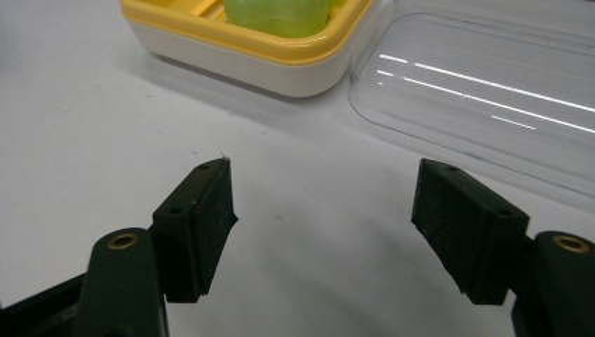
Input: Along the viewing direction, how far away is the box at (246, 56)? (Unit: m) Number only.
Output: 0.138
Input: Judging from the image, how far is the box at (246, 56) from the lid at (484, 90)? (Unit: m) Number only.
Output: 0.117
Input: How far back from the lens is the lid at (484, 90)? (Unit: m) Number only.
Output: 0.149
Input: Estimate the camera's range to the surface at (104, 132). (Unit: m) Number only.
Output: 0.159
